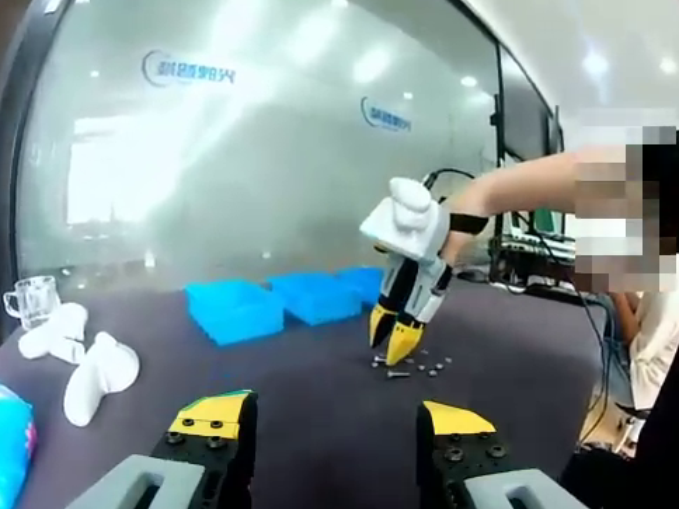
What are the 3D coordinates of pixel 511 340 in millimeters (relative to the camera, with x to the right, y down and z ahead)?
(274, 132, 401)

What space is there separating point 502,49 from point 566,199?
841 millimetres

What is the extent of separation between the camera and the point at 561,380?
0.867 feet

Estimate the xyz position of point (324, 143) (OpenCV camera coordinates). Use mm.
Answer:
(-42, -315, 802)

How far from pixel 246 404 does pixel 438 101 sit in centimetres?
131.7

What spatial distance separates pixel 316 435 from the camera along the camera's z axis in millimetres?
207

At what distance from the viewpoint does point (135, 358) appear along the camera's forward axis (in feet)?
0.84

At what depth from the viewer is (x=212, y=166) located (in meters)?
0.62

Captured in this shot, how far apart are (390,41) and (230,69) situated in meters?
0.65

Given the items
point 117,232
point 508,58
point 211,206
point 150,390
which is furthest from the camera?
point 508,58

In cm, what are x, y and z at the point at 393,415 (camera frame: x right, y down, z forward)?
(4.9, 14.5, 23.7)

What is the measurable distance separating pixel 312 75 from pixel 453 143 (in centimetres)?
74.7

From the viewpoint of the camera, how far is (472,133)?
1297 mm

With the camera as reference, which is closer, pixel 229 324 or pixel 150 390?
pixel 150 390

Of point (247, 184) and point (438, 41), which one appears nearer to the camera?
point (247, 184)

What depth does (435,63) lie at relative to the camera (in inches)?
42.17

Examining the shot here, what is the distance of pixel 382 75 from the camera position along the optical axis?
89.7 cm

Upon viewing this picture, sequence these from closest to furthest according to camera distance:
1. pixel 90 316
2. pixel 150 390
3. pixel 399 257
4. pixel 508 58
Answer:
pixel 150 390, pixel 399 257, pixel 90 316, pixel 508 58

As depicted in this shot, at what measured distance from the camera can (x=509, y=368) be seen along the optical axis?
0.31m

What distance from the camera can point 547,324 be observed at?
1.525 feet

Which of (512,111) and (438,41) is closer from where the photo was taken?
(512,111)

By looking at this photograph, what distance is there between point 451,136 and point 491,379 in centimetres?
115.9

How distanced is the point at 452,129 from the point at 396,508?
1.36 meters
